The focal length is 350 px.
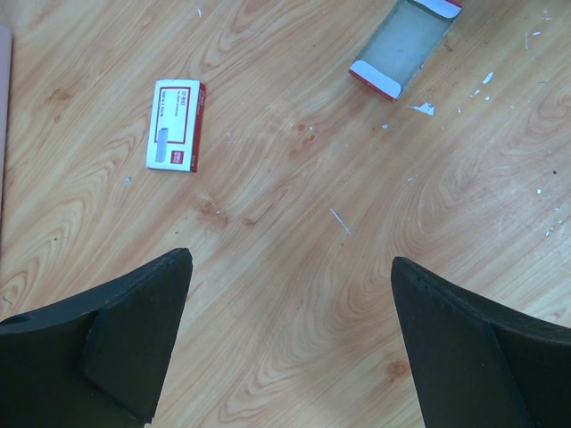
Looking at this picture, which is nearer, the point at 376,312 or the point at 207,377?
the point at 376,312

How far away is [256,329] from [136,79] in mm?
224

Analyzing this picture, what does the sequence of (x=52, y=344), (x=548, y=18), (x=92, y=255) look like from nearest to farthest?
(x=52, y=344)
(x=548, y=18)
(x=92, y=255)

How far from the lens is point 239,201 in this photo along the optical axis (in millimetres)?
260

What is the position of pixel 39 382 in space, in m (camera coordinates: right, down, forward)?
(-0.046, 0.030, 0.063)

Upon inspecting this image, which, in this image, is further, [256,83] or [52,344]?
[256,83]

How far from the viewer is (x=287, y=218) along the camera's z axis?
0.25 metres

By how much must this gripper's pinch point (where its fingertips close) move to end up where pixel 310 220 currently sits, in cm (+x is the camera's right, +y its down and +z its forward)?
(1.5, -1.6, 9.7)

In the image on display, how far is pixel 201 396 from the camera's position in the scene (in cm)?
26.0

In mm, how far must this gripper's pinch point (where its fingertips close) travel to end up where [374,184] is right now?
113

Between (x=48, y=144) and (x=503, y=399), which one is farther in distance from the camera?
(x=48, y=144)

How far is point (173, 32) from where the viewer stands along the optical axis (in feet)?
0.92

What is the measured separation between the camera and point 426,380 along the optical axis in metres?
0.11

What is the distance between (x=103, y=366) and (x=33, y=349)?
0.086ft

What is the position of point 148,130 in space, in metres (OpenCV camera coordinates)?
(-0.116, -0.070, 0.282)

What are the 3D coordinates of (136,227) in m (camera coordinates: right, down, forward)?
(-0.125, 0.009, 0.280)

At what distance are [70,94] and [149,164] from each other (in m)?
0.12

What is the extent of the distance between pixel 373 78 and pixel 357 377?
0.20m

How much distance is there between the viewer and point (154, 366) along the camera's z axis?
11.3 centimetres

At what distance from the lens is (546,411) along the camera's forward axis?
0.198ft

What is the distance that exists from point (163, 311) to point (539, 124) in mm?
237

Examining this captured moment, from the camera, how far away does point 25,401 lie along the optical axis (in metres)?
0.06

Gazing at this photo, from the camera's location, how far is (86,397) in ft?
0.25

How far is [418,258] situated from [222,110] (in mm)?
179

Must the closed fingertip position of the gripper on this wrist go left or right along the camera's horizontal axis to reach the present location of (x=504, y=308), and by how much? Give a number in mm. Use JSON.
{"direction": "right", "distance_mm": 56}

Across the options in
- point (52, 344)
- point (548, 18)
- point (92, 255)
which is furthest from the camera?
point (92, 255)

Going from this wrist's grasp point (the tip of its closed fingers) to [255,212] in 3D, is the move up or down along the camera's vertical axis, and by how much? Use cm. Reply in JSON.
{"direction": "up", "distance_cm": 2.2}
